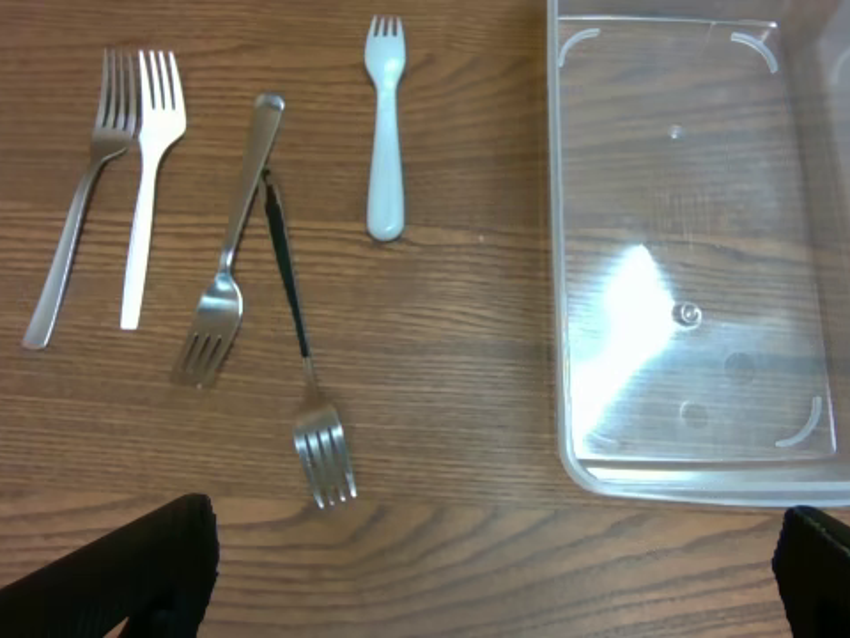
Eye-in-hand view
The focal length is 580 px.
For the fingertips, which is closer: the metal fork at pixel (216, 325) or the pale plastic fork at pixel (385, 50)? The metal fork is the closer one.
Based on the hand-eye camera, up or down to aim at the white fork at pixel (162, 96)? Move the hand up.
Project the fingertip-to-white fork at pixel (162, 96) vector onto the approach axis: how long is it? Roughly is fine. 311 millimetres more.
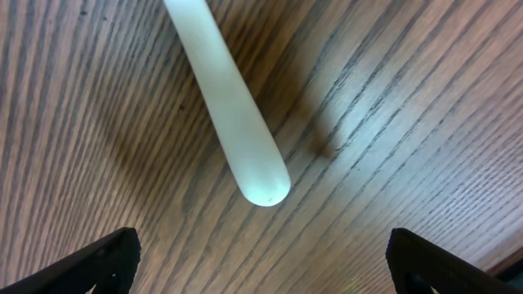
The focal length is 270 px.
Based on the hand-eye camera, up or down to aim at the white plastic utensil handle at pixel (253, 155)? Move the hand up.
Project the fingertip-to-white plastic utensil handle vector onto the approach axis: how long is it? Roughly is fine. 21 millimetres more.
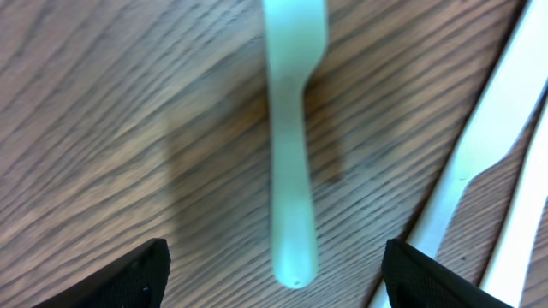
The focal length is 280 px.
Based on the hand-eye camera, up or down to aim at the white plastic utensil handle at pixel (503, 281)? Move the hand down.
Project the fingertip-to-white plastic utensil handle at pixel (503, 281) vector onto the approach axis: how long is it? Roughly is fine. 28 millimetres more.
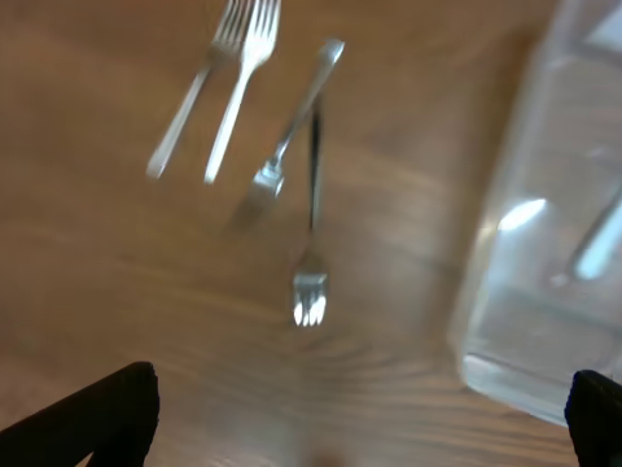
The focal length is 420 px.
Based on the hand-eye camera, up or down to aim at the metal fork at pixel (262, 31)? Move the hand up.
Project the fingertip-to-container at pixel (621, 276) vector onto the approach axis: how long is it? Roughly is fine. 252 millimetres more.
